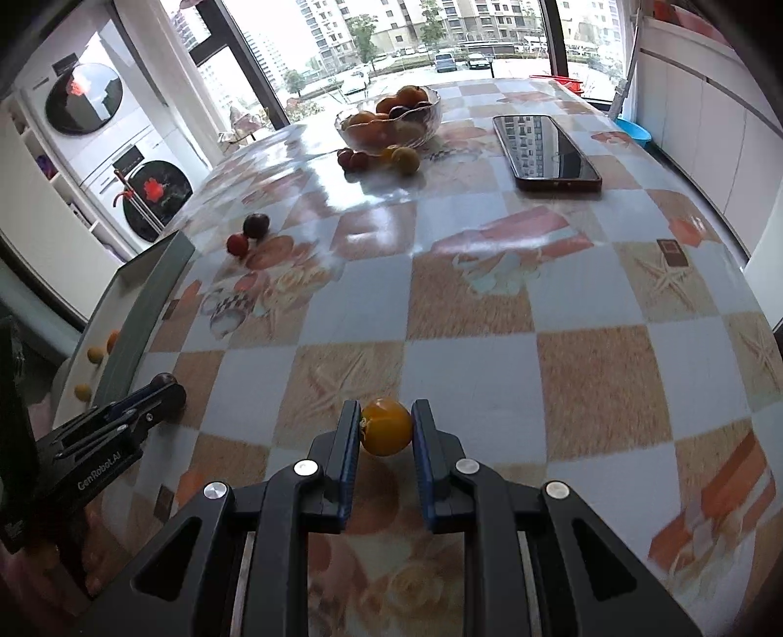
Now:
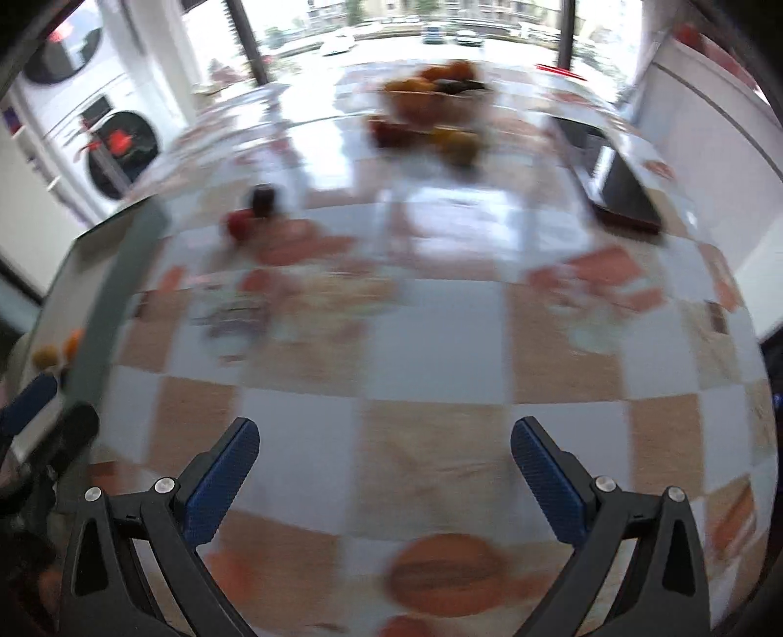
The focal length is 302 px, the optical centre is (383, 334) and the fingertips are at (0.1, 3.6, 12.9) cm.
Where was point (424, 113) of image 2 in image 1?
[381, 138]
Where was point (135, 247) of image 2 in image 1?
[165, 270]
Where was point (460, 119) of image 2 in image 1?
[411, 138]
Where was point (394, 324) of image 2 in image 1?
[326, 294]
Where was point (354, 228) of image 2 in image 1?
[314, 235]
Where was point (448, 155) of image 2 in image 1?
[396, 169]
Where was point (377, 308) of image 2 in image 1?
[318, 286]
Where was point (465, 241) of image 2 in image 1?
[391, 230]
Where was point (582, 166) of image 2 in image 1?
[516, 150]
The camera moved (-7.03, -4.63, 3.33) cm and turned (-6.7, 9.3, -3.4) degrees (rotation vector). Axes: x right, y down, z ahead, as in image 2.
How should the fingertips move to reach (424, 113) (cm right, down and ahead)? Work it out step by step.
In image 1: (381, 138)
Lens distortion: too large to triangulate
Depth by eye ≈ 20.2 cm
Right of the camera ≈ 3.4 cm
Down from the camera ≈ -18.6 cm
From the fingertips = (right, down, depth) - fingertips = (3.4, -18.6, 20.2) - (0.1, 3.6, 12.9) = (3.3, -22.2, 7.3) cm
Between the fingers? no
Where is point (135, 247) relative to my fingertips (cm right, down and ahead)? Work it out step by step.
In image 1: (165, 270)
Lens distortion: large, but it mostly cancels out here
With the camera's turn undone = (165, 270) rotated by (6.7, -9.3, 3.4) degrees = (75, 202)
Disparity in x = 75 - 135 = -60 px
Pixels from centre = 75 - 383 = -308 px
Depth = (focal length · move right - pixels from centre · move ahead) / disparity = (302 · (-7.03) - (-308) · 3.33) / (-60) = (-2123.06 - (-1025.64)) / (-60) = -1097.42 / (-60) = 18.3 cm
Right of the camera ≈ -21.0 cm
Down from the camera ≈ -7.4 cm
From the fingertips = (right, down, depth) - fingertips = (-21.0, -7.4, 18.3) - (0.1, 3.6, 12.9) = (-21.1, -11.0, 5.4) cm
Between the fingers? no
